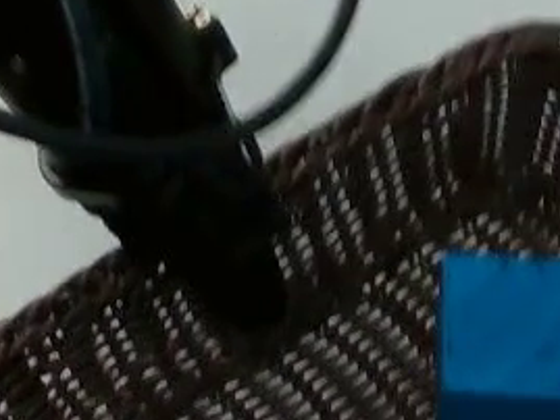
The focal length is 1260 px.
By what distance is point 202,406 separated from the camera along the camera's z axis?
0.547 metres

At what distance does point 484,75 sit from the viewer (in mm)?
561

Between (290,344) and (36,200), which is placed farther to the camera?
(36,200)

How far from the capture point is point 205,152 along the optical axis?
1.293 ft

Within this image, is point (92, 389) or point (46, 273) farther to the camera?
point (46, 273)

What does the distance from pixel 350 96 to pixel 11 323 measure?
0.271 m

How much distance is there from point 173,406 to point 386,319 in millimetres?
105

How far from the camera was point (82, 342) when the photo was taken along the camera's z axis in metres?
0.498

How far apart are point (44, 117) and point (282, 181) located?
158 mm

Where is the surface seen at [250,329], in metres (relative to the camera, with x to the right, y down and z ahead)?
(-0.011, 0.044, 0.464)

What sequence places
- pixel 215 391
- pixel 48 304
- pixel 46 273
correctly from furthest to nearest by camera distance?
pixel 46 273 > pixel 215 391 > pixel 48 304

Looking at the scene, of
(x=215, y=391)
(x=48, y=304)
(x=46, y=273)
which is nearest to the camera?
(x=48, y=304)

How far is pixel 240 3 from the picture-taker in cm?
74.0

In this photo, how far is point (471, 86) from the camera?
1.841 ft

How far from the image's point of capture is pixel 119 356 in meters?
0.514

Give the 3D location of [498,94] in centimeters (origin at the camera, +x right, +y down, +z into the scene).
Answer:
(9.8, -5.2, 57.4)

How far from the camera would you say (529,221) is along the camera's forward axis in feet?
1.966

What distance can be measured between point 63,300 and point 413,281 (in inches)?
7.02

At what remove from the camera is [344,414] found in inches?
21.38

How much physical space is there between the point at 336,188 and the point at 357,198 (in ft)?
0.057

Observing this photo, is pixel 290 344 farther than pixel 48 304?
Yes

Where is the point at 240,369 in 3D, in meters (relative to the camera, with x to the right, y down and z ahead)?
(-0.017, 0.070, 0.552)

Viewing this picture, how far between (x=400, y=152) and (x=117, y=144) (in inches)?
8.39
